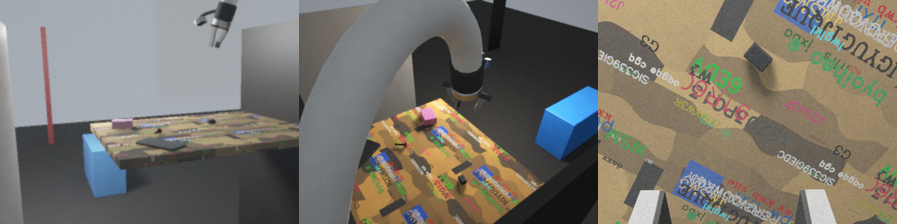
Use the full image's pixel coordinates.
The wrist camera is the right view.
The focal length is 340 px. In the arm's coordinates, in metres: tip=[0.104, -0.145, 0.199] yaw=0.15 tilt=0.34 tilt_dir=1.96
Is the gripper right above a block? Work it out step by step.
Block: at (758, 56)
Spot straight below the gripper: (758, 65)
Gap right in the image: about 0.000 m
Gap up in the image: about 0.009 m
Image right, in the arm's axes = (cos(yaw), sin(yaw)) = (cos(0.15), sin(0.15)) = (0.989, 0.149)
Image up, in the arm's axes = (-sin(yaw), cos(yaw)) = (-0.149, 0.989)
Move = gap right * image right + gap up * image up = 0.000 * (0.989, 0.149) + 0.009 * (-0.149, 0.989) = (-0.001, 0.009) m
Goal = tip + move = (0.104, -0.145) + (-0.001, 0.009) = (0.103, -0.136) m
Distance to move = sqrt((-0.001)^2 + 0.009^2) = 0.009 m
Lined up (within 0.02 m)? 0.009 < 0.02, so yes
